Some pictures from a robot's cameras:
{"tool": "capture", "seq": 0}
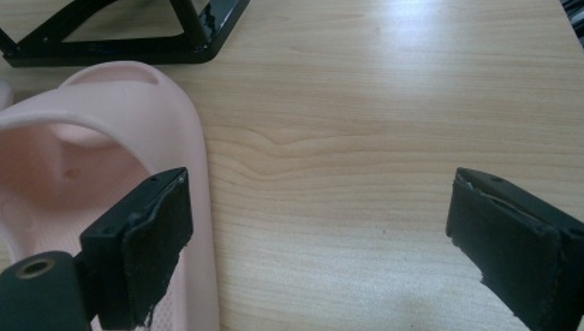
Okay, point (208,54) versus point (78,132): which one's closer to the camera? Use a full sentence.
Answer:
Point (208,54) and point (78,132) differ in depth, and the closer of them is point (78,132).
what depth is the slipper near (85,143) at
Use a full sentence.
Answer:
The range from the camera to the slipper near (85,143) is 0.201 metres.
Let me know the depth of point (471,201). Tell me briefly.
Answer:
Point (471,201) has a depth from the camera of 0.082 metres.
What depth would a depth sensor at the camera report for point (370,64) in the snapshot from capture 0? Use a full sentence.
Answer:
The depth at point (370,64) in the snapshot from capture 0 is 0.236 metres.
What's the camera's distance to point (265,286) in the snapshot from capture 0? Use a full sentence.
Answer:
The distance between the camera and point (265,286) in the snapshot from capture 0 comes out to 0.151 metres.
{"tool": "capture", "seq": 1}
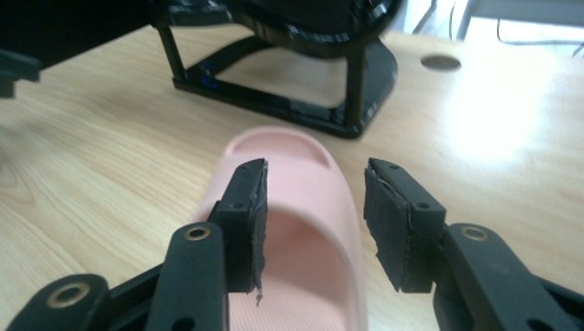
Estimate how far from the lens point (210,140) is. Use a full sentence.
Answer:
Judging by eye, point (210,140) is 0.319 metres from the camera.
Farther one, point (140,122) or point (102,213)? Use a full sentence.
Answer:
Between point (140,122) and point (102,213), the greater distance from the camera belongs to point (140,122).
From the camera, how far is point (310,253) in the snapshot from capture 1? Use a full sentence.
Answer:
Relative to the camera, point (310,253) in the snapshot from capture 1 sits at a depth of 0.215 metres.
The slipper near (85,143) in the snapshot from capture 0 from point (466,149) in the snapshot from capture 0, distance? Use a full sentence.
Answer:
The distance of the slipper near (85,143) in the snapshot from capture 0 from point (466,149) in the snapshot from capture 0 is about 0.238 metres.
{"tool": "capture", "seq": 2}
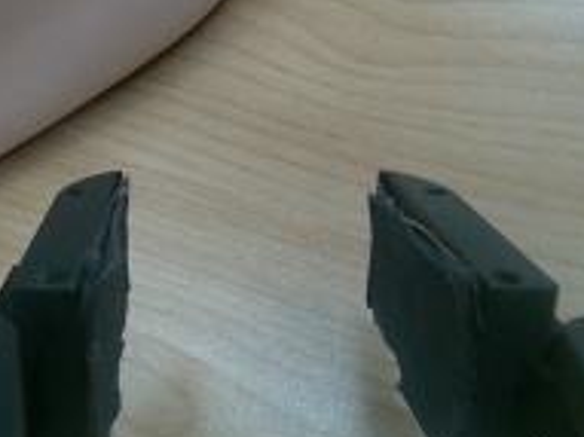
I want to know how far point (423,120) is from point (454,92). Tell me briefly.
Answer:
The 3D distance between point (423,120) and point (454,92) comes to 0.011 metres.
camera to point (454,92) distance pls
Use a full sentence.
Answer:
Seen from the camera, point (454,92) lies at a depth of 0.159 metres.
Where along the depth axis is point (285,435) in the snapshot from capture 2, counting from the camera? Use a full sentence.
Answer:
The image puts point (285,435) in the snapshot from capture 2 at a depth of 0.118 metres.
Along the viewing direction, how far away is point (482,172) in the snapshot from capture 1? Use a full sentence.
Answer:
In camera coordinates, point (482,172) in the snapshot from capture 1 has a depth of 0.256 metres.
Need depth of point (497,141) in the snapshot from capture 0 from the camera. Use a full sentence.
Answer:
From the lens, point (497,141) in the snapshot from capture 0 is about 0.176 metres away.
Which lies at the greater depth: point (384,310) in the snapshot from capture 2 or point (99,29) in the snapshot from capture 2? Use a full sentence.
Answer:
Of point (384,310) in the snapshot from capture 2 and point (99,29) in the snapshot from capture 2, the one sitting further away is point (99,29) in the snapshot from capture 2.
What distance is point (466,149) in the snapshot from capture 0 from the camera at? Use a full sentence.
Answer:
The z-distance from the camera to point (466,149) in the snapshot from capture 0 is 0.177 metres.
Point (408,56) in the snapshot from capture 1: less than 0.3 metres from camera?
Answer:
no
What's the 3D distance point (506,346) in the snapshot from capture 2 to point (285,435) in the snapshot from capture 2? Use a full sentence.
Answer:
The Euclidean distance from point (506,346) in the snapshot from capture 2 to point (285,435) in the snapshot from capture 2 measures 0.053 metres.
